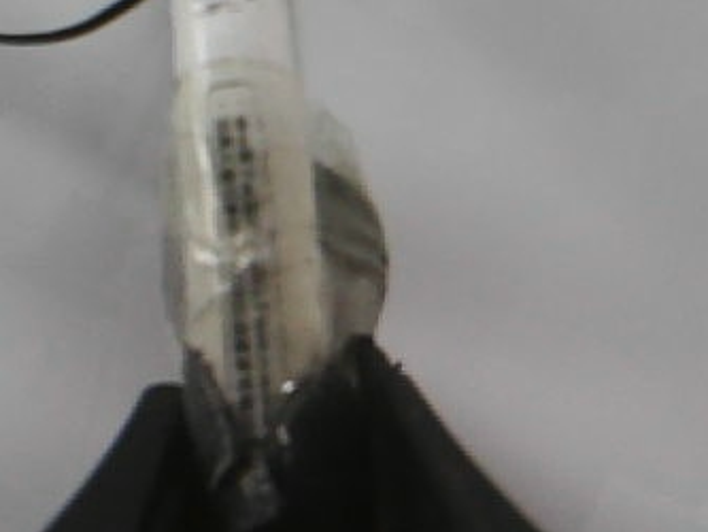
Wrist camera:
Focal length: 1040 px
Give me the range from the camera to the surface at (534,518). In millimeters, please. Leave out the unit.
204
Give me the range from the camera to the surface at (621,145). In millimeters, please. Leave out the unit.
159
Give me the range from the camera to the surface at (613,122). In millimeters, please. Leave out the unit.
158
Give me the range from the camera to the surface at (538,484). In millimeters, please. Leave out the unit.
200
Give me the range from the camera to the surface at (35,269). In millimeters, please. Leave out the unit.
205
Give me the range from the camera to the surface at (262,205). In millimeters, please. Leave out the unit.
118
